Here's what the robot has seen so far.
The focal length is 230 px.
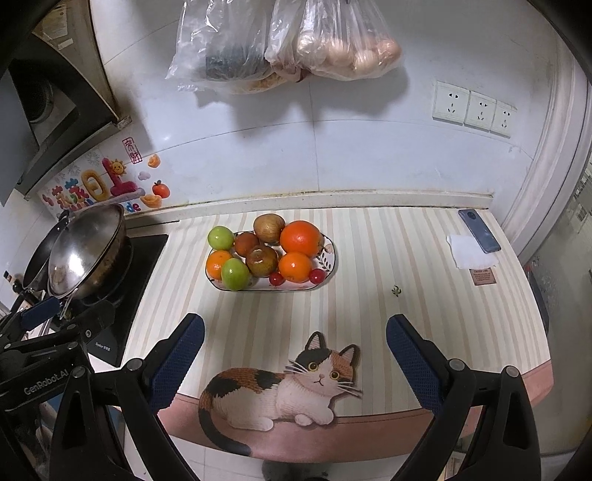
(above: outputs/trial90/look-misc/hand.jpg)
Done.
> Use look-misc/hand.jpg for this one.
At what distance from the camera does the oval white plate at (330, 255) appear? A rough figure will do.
about 0.45 m
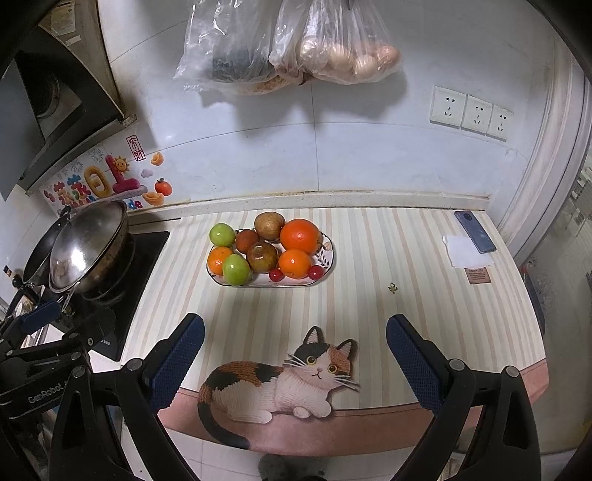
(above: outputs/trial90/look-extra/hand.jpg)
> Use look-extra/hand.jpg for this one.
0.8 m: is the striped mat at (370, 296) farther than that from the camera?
no
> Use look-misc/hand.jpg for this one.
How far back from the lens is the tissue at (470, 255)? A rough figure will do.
about 0.42 m
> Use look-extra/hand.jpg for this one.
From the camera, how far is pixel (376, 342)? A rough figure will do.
about 0.36 m
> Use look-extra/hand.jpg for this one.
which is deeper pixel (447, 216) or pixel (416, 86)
pixel (447, 216)
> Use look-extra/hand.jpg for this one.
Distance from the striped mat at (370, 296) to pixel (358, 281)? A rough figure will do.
about 0.04 m
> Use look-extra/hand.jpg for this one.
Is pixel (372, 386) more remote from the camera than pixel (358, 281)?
no
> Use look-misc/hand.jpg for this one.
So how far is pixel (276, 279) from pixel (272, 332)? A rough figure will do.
about 0.10 m
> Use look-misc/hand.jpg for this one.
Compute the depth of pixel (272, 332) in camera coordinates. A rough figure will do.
about 0.39 m
